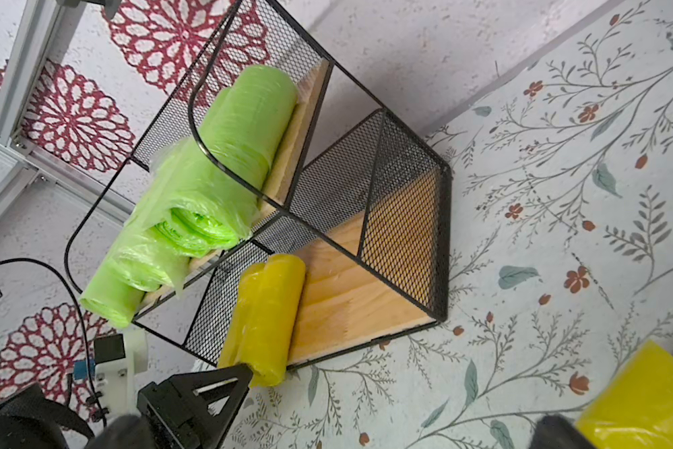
Sweeping the gripper from the image's left edge toward its right edge, which object does it meet first, the green roll located at (108, 297) or the yellow roll located at (664, 426)?

The green roll

Which direction should a lid resting on the yellow roll located at (664, 426) be shifted in the image to cover the green roll located at (108, 297) instead, left or right?

Left

A rangefinder aimed at the yellow roll located at (664, 426) accidentally measured the green roll located at (108, 297) instead. Is the resulting reading for the yellow roll located at (664, 426) too low or too high?

Too high

